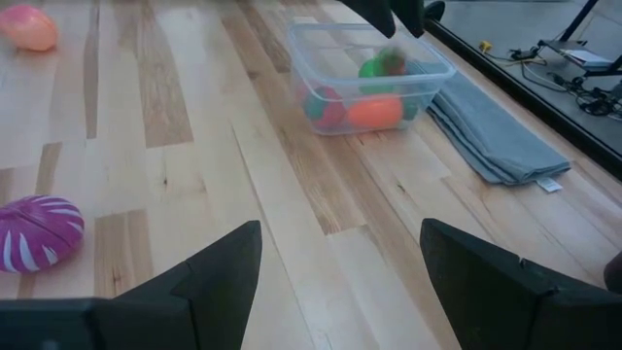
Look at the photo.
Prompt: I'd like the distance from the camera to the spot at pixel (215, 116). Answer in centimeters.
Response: I'd say 36.3 cm.

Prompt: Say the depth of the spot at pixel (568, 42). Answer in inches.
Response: About 133.3 in from the camera.

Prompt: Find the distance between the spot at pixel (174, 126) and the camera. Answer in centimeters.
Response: Roughly 34.2 cm from the viewpoint.

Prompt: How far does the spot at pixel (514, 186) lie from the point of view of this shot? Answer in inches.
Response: It's 14.4 in away.

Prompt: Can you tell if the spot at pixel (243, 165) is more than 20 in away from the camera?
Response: No.

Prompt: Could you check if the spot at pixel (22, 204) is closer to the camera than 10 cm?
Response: No.

